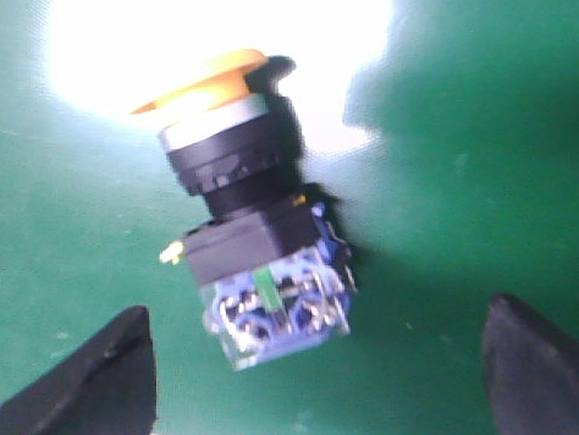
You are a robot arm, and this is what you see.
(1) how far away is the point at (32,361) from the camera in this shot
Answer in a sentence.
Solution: From the viewpoint of this photo, the point at (32,361) is 201 millimeters away.
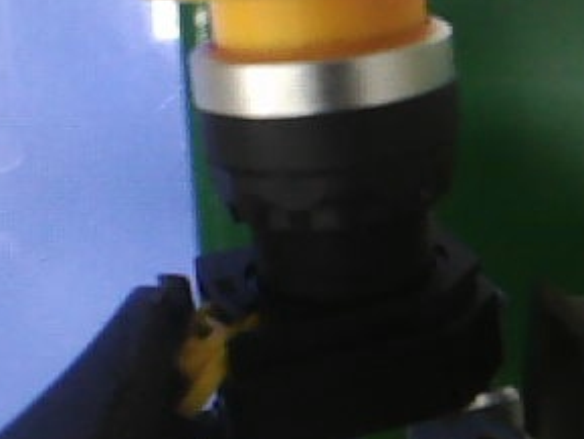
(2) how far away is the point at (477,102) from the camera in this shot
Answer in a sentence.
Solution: From the viewpoint of this photo, the point at (477,102) is 203 millimeters away.
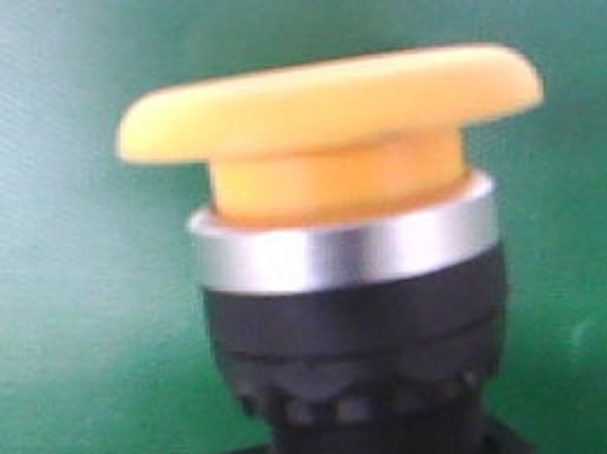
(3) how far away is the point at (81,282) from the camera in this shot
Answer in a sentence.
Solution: From the viewpoint of this photo, the point at (81,282) is 158 millimeters away.
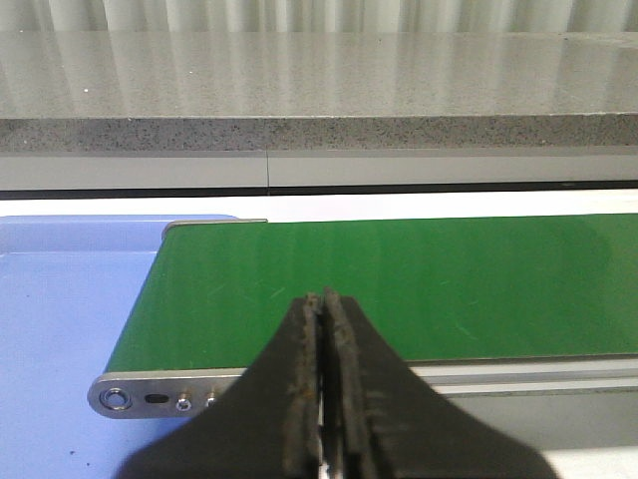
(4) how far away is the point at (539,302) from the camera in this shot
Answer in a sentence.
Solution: From the viewpoint of this photo, the point at (539,302) is 290 millimeters away.
